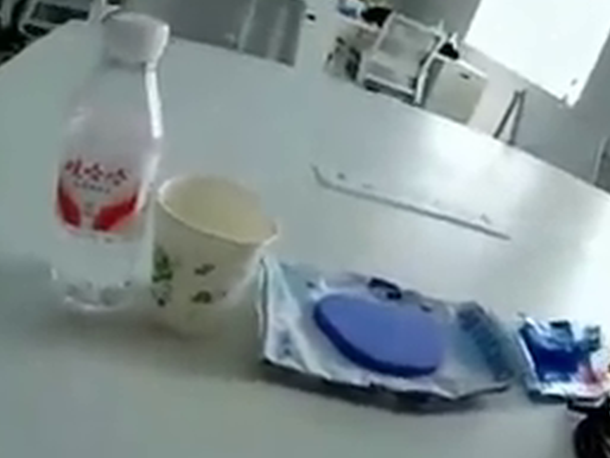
Would you say the bottle at (110,153) is closer to the viewer than the blue disc at (390,338), or farther from the viewer?
Closer

Is the bottle at (110,153) found to the left or right of the cup at (217,255) in this wrist-cam image?
Left

Is the 4.7 inches finger gap too small to fit the cup at (217,255)?
No

Compared to the blue disc at (390,338), does the bottle at (110,153) lie to the left or the right in this wrist-camera image?
Left

When the bottle at (110,153) is moved to the blue disc at (390,338), is the motion up or down in the image?
Down

